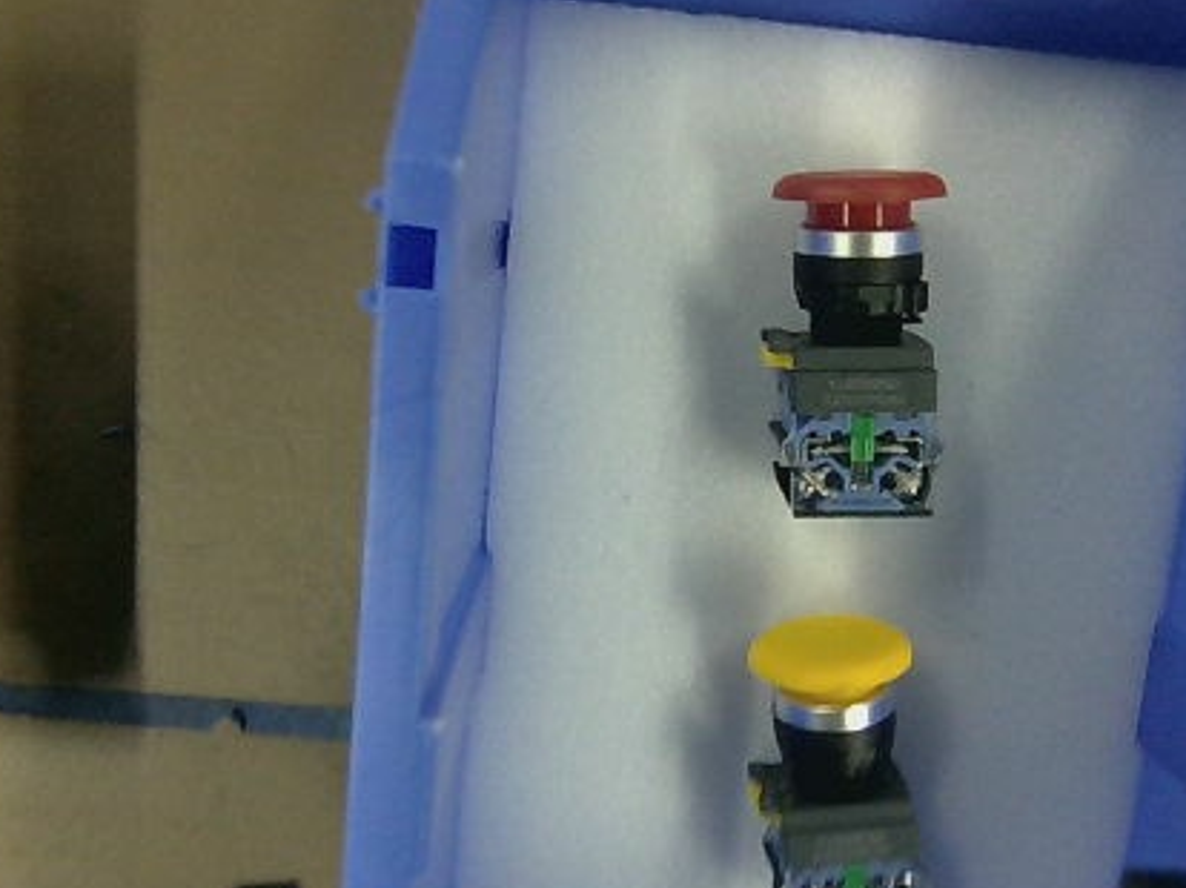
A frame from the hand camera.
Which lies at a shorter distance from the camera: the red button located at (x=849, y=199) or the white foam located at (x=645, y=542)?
red button
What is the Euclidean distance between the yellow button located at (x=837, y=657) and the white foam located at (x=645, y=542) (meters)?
0.06
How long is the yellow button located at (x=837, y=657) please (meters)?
0.04
